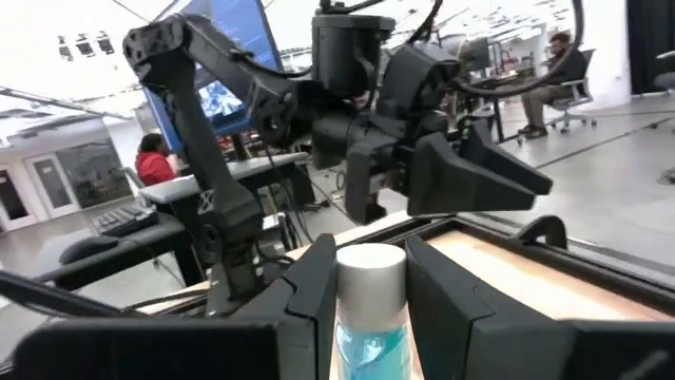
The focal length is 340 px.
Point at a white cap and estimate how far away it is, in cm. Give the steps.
Location: (371, 263)
Edge pixels: (371, 244), (371, 330)
Size in the image = 330 − 244 = 86 px
Real size ≈ 2.5 cm
Distance = focal length × real size ÷ size in the image = 340 × 2.5 ÷ 86 = 9.9 cm
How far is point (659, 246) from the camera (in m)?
1.831
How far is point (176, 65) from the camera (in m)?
0.453
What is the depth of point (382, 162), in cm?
23.2
